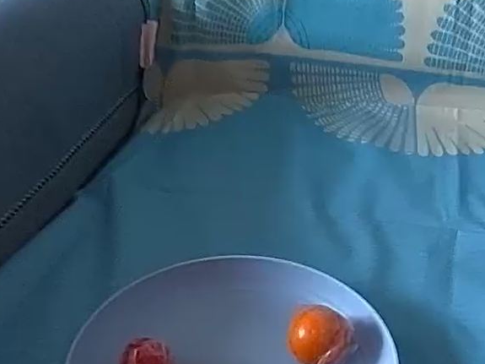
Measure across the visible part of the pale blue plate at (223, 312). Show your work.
Actual size ≈ 20.0 cm
Opposite edges: (71, 347), (396, 350)
Size in pixels = √((396 - 71)² + (350 - 347)²) = 325 px
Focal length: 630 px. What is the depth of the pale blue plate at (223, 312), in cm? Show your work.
Depth = focal length · actual size / size in pixels = 630 · 20.0 / 325 = 38.8 cm
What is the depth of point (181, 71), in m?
0.712
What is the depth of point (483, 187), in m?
0.534
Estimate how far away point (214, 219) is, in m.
0.525
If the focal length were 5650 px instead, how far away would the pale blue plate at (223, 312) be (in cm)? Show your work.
Depth = focal length · actual size / size in pixels = 5650 · 20.0 / 325 = 347.7 cm
